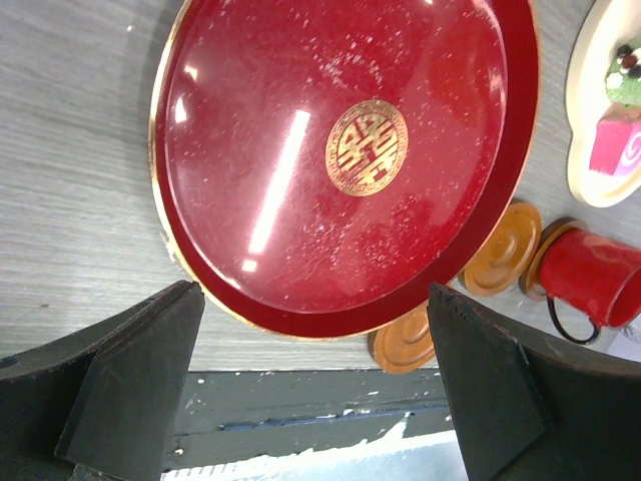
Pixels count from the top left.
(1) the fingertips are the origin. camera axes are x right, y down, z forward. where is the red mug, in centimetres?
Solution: (28.3, 1.1, 25.4)
